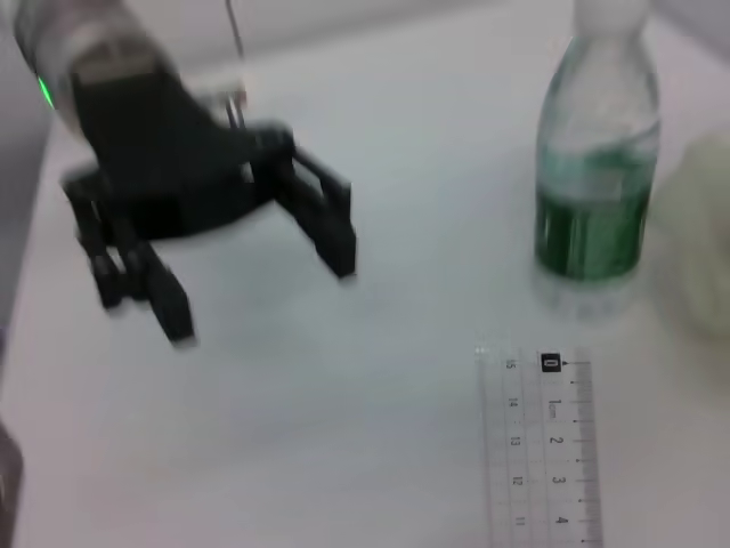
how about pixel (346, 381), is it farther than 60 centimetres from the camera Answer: No
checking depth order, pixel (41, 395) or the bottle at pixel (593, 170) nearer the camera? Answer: The bottle at pixel (593, 170)
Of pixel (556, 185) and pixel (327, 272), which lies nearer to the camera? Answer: Pixel (556, 185)
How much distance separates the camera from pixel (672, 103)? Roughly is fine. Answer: 54 centimetres
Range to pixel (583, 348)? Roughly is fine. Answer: 38 centimetres
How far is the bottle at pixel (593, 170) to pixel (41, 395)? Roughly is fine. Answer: 33 centimetres
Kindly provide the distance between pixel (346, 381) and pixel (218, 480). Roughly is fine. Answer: 9 centimetres
